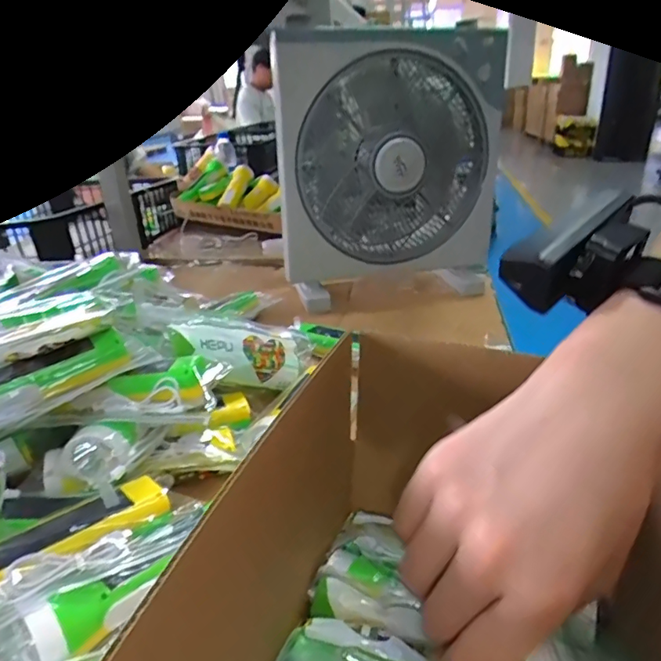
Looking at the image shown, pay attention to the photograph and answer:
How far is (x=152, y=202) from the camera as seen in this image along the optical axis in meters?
1.28

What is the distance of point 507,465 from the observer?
208mm

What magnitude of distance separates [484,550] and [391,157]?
26.30 inches

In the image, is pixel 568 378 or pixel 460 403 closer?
pixel 568 378

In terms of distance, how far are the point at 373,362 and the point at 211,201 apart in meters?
1.07

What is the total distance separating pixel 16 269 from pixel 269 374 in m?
0.31

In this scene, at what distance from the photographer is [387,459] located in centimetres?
35.3

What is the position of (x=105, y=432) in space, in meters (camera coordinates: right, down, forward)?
(-0.188, 0.085, 0.442)

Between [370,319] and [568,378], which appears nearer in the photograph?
[568,378]

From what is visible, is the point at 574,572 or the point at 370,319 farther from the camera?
the point at 370,319

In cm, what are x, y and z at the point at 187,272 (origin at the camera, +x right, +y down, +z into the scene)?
(-28.8, -11.8, 106.6)

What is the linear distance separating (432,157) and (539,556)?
0.77 meters

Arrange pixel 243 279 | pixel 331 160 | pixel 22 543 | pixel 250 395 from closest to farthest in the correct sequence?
1. pixel 22 543
2. pixel 250 395
3. pixel 331 160
4. pixel 243 279

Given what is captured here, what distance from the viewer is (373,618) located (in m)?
0.31

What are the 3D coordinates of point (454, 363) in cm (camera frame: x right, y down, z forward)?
(7.3, 1.9, 31.2)

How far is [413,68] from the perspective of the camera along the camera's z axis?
75.2cm

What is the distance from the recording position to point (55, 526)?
373mm

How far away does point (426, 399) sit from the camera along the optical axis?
32.9 cm

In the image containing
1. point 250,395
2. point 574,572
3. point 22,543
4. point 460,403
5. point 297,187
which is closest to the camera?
point 574,572

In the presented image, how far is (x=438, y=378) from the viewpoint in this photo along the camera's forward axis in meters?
0.32

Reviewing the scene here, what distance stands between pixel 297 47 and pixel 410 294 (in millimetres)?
490

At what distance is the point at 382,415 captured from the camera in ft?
1.13

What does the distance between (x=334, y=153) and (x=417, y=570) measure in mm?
796
